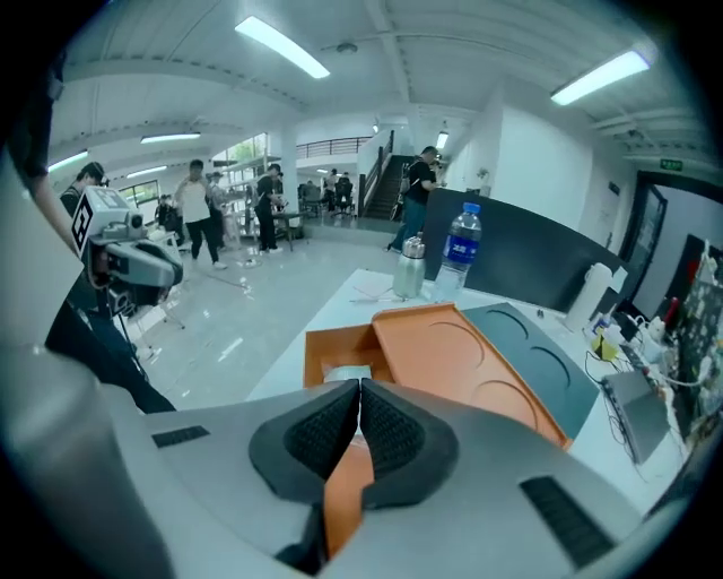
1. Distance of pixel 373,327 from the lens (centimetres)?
22.1 centimeters
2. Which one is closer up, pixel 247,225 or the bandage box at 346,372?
The bandage box at 346,372
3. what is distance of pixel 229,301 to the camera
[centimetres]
153.9 centimeters
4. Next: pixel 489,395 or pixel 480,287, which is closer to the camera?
Pixel 489,395
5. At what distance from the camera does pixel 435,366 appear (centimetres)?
16.8 centimeters
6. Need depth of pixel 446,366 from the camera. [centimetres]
16.7 centimeters
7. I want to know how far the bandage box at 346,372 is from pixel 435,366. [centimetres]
11.7 centimeters
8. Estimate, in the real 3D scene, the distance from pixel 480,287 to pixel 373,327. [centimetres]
36.9 centimeters
